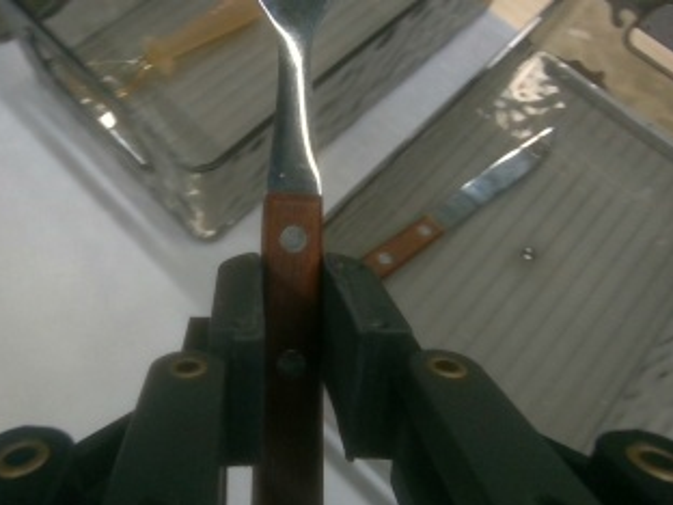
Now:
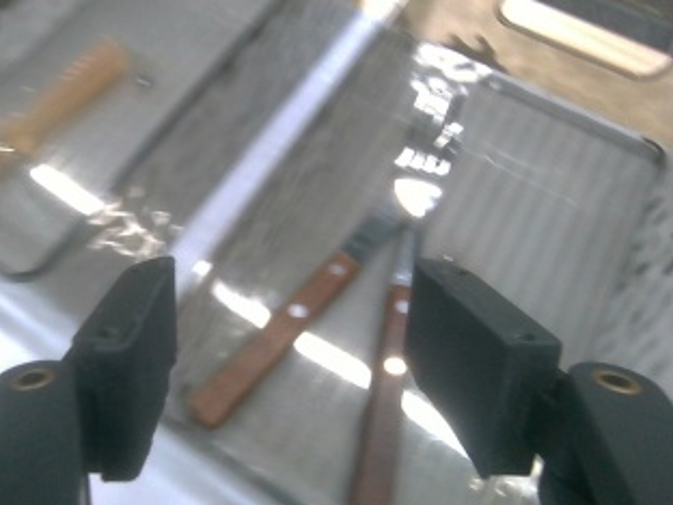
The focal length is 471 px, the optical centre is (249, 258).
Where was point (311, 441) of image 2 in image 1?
hidden
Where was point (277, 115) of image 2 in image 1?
[395, 89]
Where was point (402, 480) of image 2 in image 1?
hidden
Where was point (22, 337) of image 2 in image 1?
[137, 235]
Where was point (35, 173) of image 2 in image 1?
[169, 92]
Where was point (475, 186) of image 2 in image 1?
[565, 193]
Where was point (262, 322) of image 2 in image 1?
hidden
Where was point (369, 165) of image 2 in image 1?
[472, 152]
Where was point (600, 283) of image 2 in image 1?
[664, 303]
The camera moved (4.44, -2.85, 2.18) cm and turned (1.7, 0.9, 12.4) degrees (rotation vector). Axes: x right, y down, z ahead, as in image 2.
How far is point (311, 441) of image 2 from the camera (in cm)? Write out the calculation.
Same point in image 1: hidden, so can't triangulate
Estimated depth ≈ 20.0 cm
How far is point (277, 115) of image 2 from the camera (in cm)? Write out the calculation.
Same point in image 1: (395, 89)
Lens distortion: small
Corrected for the turn = (395, 89) rotated by (-1.7, -0.9, -12.4) degrees = (348, 79)
Disparity in x = 348 - 277 = 71 px
Pixels from centre = 348 - 249 = 99 px
Depth = (focal length × move right - pixels from centre × move ahead) / disparity = (471 × 4.44 - 99 × 2.18) / 71 = (2091.24 - 215.82) / 71 = 1875.42 / 71 = 26.4 cm
